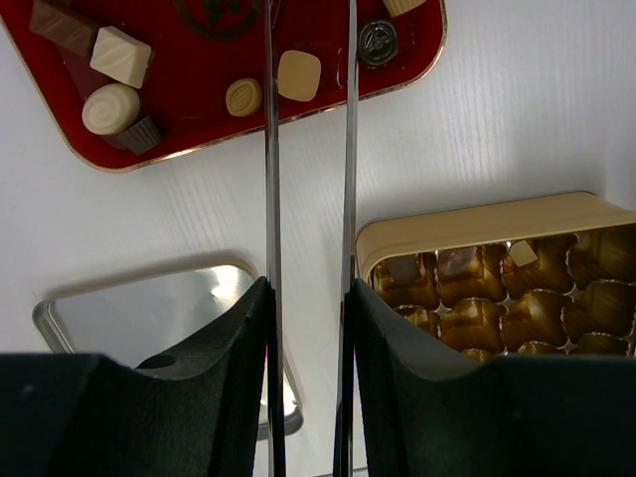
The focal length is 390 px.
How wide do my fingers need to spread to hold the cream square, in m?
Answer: About 0.025 m
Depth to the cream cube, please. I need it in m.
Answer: About 0.225 m
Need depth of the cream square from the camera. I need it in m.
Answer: About 0.232 m
